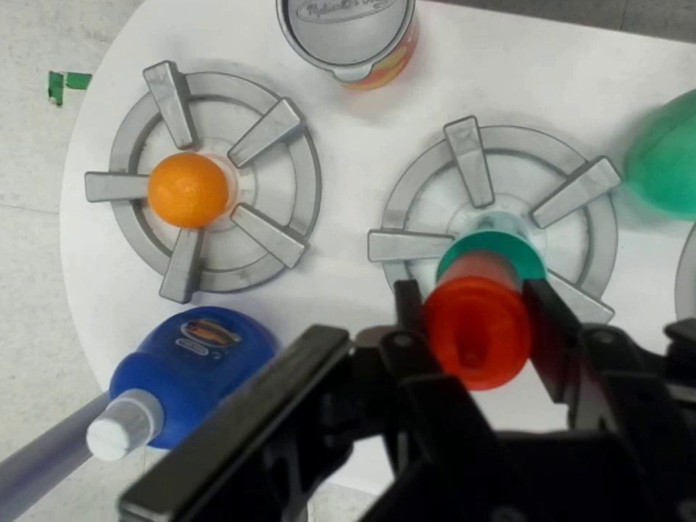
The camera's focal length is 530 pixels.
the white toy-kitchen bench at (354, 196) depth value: 32 centimetres
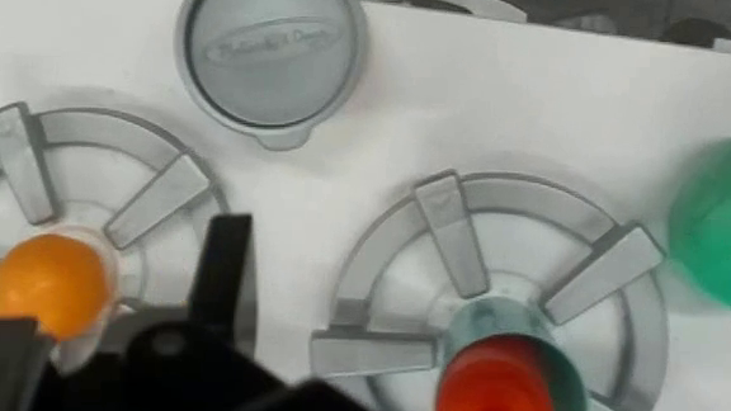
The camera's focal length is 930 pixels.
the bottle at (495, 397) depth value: 28 centimetres
